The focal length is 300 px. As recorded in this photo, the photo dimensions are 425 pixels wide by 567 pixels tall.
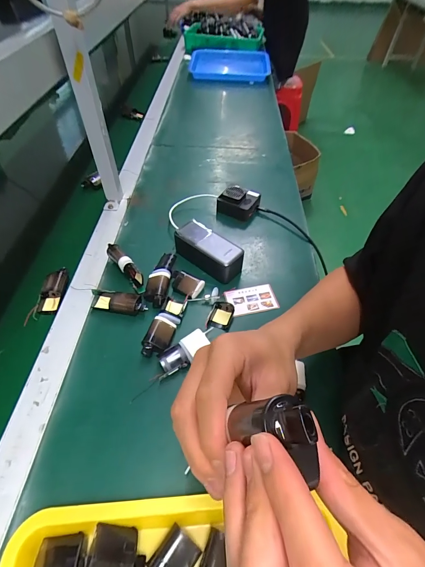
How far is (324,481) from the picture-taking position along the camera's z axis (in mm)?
125

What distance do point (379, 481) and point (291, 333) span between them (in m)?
0.159

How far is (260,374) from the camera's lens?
0.204 meters

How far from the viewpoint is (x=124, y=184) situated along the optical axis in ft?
2.400

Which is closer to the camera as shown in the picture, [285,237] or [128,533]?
[128,533]

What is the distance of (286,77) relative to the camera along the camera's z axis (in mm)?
2036

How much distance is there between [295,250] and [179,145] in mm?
505

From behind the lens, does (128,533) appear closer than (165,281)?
Yes

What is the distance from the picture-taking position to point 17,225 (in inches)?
60.65

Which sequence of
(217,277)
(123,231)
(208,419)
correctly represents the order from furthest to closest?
(123,231), (217,277), (208,419)

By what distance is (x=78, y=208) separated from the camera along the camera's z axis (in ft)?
2.515

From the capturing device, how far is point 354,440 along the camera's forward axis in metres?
0.305

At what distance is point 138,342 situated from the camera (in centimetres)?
46.4

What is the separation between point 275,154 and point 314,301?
632mm

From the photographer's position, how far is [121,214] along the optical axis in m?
0.655

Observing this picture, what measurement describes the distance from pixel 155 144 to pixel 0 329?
2.026 feet

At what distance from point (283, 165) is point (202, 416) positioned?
79.4 centimetres

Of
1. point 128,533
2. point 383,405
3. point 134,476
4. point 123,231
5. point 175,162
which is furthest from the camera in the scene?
point 175,162

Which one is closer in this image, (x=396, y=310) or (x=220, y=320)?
(x=396, y=310)

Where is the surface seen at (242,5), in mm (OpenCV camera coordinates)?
(173, -1611, 1722)

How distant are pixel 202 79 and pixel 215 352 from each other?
1444 mm

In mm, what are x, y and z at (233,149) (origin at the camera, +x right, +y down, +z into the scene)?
(58, -374, 826)

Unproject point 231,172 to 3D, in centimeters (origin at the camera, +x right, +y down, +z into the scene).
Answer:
(4.7, -28.2, 75.4)
